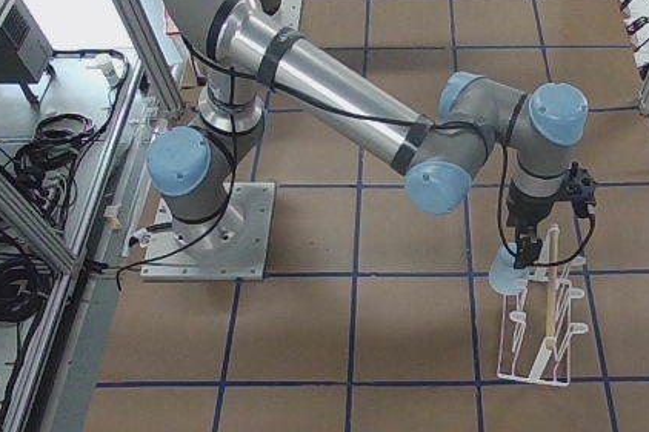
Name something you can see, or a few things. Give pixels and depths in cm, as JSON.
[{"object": "grey control box", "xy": [20, 53], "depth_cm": 219.3}, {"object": "black cable bundle", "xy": [13, 289], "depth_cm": 199.1}]
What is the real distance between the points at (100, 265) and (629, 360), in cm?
193.6
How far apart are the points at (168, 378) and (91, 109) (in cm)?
180.6
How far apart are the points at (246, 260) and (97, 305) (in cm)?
118.3
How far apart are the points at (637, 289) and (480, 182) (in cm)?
41.8
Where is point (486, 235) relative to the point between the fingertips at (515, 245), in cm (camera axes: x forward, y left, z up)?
21.9, 2.2, 4.2
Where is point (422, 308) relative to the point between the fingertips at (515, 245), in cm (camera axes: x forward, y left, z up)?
13.4, 16.4, -11.3
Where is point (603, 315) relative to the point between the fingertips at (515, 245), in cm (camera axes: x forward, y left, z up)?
11.9, -19.6, -12.8
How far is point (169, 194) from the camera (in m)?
1.051
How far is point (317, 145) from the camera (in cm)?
136.3
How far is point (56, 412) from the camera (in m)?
1.872
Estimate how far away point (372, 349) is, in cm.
109.3
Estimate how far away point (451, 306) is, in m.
1.143
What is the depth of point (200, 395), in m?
1.050
